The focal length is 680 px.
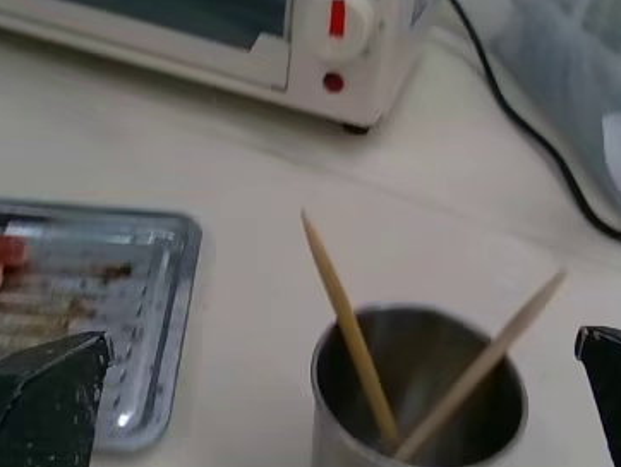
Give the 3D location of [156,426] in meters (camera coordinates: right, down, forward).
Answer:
(-0.060, 0.076, 0.262)

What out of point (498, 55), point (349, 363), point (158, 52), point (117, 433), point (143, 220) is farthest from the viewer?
point (498, 55)

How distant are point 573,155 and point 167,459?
339 mm

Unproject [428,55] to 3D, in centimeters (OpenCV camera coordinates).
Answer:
(9.6, -14.5, 57.2)

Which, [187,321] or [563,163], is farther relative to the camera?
[563,163]

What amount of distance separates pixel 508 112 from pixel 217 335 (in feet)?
1.009

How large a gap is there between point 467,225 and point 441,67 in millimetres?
197

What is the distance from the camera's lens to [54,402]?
8.0 centimetres

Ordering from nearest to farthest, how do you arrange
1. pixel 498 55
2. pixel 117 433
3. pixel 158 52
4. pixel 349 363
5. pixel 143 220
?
1. pixel 349 363
2. pixel 117 433
3. pixel 143 220
4. pixel 158 52
5. pixel 498 55

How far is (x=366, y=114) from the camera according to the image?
1.367ft

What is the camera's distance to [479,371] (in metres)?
0.200

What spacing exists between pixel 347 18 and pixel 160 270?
6.81 inches

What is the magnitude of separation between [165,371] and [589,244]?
26.5 cm

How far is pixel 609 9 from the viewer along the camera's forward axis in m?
0.446

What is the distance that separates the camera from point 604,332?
0.303 ft

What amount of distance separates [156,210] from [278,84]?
11.9cm

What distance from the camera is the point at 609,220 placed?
1.363 ft

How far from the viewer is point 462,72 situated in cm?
55.8

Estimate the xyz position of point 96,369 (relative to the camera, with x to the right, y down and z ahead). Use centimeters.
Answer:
(-3.0, 1.9, 9.4)

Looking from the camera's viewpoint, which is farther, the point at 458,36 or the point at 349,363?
the point at 458,36

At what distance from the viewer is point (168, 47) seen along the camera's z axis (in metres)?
0.445

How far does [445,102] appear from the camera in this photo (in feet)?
1.716
